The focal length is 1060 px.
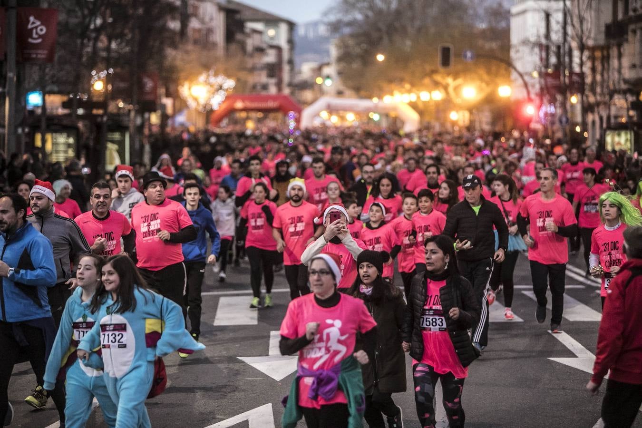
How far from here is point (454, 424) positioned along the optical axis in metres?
7.43

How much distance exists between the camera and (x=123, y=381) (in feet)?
21.6

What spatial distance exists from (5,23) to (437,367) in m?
16.4

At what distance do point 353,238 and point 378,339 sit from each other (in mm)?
3190

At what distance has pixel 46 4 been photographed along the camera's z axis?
4144 centimetres

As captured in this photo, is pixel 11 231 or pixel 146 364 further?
pixel 11 231

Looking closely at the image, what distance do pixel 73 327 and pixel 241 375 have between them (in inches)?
139

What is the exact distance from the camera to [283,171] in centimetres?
1820

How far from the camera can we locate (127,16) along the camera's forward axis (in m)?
37.6

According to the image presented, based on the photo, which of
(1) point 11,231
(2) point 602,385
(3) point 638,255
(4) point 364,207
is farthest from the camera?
(4) point 364,207

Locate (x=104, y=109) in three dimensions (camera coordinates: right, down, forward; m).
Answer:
(-6.64, -3.22, 32.47)

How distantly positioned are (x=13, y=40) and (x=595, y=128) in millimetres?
43347

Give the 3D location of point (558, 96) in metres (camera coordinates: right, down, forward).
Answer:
(14.40, -7.12, 64.31)

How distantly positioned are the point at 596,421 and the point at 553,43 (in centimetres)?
4541

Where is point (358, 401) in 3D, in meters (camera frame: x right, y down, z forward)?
(0.22, 1.12, 6.33)

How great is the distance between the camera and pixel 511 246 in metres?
13.7

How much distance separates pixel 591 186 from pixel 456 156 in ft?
22.6

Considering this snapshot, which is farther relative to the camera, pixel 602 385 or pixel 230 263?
pixel 230 263

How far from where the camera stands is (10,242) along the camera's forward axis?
7.91m

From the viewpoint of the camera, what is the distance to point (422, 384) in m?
7.30

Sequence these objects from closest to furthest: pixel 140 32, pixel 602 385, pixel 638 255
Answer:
pixel 638 255, pixel 602 385, pixel 140 32

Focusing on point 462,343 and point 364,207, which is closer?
point 462,343

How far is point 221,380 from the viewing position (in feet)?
33.0
